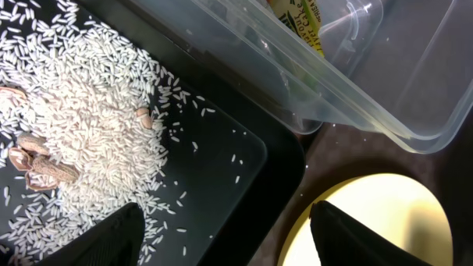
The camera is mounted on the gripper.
Measured at the fingertips, my distance to the round yellow plate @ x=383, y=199 is 0.21m.
